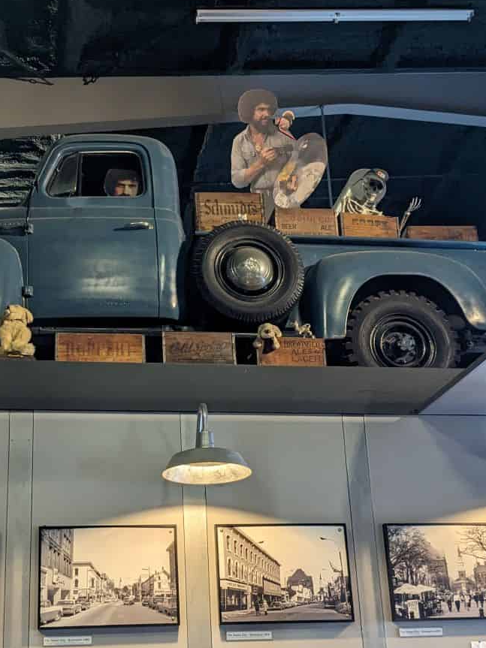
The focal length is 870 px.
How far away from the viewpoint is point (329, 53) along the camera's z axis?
6.86 m

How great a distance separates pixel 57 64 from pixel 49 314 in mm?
2413

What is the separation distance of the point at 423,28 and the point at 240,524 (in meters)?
3.90

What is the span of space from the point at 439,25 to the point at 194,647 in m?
4.75

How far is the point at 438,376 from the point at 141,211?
84.3 inches

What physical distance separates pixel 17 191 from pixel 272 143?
3275 millimetres

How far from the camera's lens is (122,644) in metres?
4.95

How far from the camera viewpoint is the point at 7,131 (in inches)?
264

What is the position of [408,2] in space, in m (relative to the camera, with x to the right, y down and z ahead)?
(1.13, -2.21, 6.29)

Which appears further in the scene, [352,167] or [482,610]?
[352,167]

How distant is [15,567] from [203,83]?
3.97m

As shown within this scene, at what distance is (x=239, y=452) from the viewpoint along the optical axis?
5.51 meters

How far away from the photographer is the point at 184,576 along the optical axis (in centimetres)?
516

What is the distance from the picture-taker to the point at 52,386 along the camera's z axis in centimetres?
502

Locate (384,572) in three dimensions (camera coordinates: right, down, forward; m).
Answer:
(0.90, 1.58, 5.45)

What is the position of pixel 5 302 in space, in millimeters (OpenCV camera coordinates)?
(-1413, -124, 5093)

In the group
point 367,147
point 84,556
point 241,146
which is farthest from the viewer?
point 367,147

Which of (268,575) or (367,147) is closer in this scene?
(268,575)

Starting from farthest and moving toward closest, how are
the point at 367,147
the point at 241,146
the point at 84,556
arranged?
1. the point at 367,147
2. the point at 241,146
3. the point at 84,556

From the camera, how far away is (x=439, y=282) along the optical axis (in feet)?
19.1

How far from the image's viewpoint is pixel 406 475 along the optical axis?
5729 millimetres

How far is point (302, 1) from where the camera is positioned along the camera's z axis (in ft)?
20.3

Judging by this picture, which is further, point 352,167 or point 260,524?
point 352,167
